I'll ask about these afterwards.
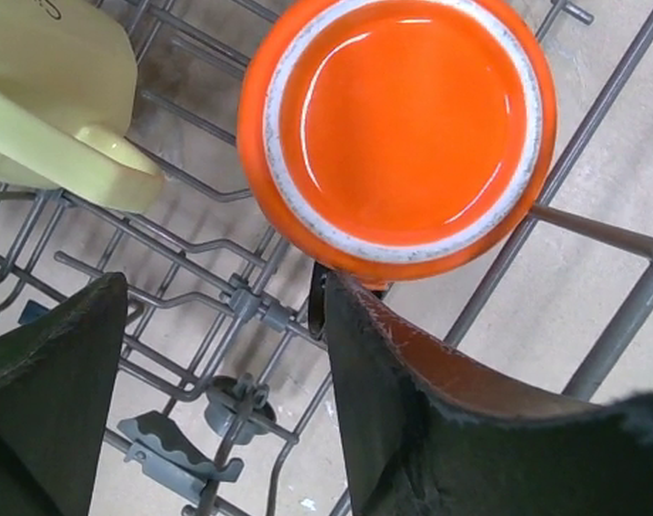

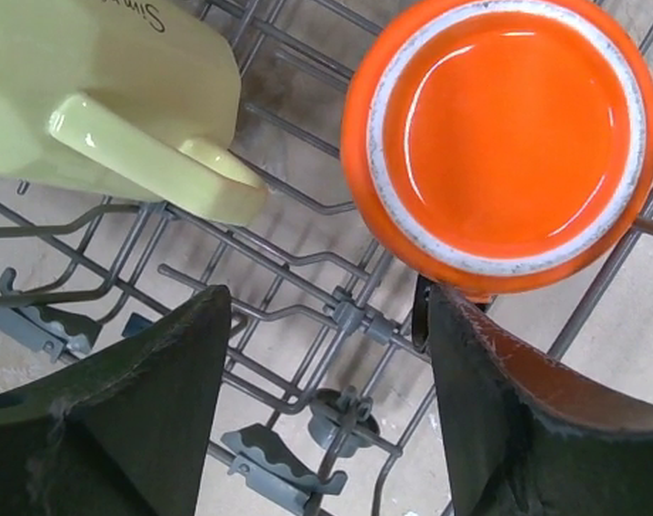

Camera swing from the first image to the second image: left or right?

Left

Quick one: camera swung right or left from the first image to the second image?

Left

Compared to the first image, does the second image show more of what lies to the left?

Yes

